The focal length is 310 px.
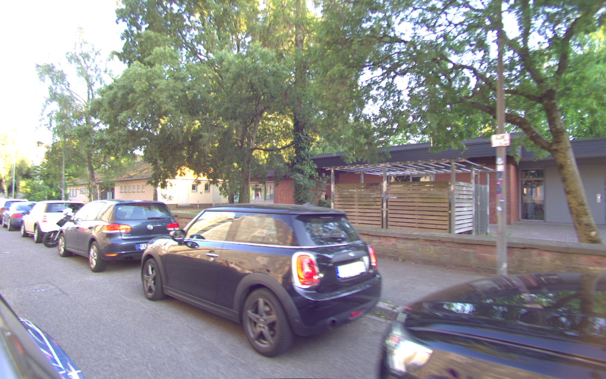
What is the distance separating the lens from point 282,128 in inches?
929

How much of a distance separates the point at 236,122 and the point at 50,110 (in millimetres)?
24289

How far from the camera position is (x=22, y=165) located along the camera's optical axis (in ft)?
190

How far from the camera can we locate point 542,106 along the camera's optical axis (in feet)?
25.9

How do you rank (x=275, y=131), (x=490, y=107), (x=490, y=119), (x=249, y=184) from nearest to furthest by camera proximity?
(x=490, y=107) < (x=490, y=119) < (x=249, y=184) < (x=275, y=131)

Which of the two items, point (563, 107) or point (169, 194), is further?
point (169, 194)

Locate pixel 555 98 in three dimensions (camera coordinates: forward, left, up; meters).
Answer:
(6.36, -5.21, 1.77)

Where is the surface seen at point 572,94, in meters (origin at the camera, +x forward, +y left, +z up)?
(6.89, -5.99, 1.99)

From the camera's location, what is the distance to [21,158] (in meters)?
58.4

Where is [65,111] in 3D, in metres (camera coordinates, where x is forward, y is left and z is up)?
(27.02, 20.01, 6.45)

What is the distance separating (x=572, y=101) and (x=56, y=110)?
1301 inches

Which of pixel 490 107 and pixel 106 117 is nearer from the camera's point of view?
pixel 490 107

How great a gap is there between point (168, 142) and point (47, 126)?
19.0m

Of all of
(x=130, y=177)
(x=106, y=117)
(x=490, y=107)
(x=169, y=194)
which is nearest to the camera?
(x=490, y=107)

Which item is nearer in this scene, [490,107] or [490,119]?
[490,107]

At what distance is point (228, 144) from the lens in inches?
510

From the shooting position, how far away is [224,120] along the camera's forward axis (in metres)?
10.8

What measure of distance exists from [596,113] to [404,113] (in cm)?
440

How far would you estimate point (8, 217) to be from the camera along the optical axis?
14.1 m

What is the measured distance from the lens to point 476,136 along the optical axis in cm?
929

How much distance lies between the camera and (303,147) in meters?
14.0

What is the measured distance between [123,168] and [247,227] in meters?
29.7

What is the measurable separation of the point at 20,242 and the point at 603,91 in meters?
17.2
